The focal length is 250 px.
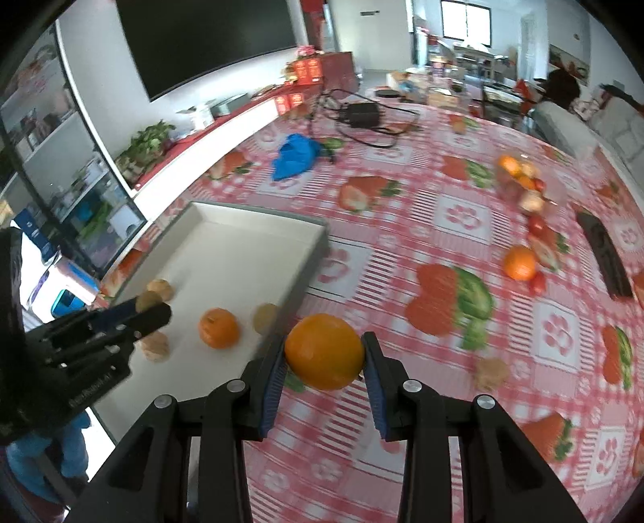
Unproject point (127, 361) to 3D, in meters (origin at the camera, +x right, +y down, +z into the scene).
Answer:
(-0.109, 0.048, 0.100)

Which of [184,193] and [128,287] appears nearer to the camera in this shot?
[128,287]

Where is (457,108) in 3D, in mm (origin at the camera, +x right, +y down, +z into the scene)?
(470, -586, 638)

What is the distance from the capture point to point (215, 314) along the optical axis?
0.620 feet

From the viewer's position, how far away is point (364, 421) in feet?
0.514

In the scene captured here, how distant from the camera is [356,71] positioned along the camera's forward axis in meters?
2.276

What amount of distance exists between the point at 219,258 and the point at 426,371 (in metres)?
0.242

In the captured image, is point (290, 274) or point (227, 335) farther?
point (290, 274)

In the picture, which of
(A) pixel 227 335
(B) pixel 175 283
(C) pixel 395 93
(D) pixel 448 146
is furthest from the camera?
(C) pixel 395 93

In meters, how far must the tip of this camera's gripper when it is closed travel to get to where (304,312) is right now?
0.090

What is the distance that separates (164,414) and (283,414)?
4.97 inches

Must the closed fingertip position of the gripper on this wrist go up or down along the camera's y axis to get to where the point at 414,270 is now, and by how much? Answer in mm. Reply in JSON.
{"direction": "up", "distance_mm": 40}

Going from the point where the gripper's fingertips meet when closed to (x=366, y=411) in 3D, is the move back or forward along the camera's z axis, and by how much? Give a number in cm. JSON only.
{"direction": "forward", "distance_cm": 3.2}

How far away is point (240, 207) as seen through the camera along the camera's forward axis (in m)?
0.271

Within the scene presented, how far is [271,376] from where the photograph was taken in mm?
85

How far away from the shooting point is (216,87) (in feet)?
4.885

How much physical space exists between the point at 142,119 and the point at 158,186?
0.556 m

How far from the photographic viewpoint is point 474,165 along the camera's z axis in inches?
12.76

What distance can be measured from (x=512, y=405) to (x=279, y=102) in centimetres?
243.1

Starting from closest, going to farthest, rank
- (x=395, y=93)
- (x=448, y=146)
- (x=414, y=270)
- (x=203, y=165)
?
(x=414, y=270), (x=448, y=146), (x=395, y=93), (x=203, y=165)

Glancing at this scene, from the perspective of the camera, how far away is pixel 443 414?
0.202 ft

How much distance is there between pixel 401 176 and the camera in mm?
316

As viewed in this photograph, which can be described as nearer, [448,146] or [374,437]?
[374,437]

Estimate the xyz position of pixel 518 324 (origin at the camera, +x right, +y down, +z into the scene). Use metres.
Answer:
(0.179, 0.046, 0.175)

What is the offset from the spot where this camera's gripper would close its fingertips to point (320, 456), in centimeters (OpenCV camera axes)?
(-0.4, 9.4, 1.5)

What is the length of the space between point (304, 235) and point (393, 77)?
1.048 m

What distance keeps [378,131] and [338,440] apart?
484 millimetres
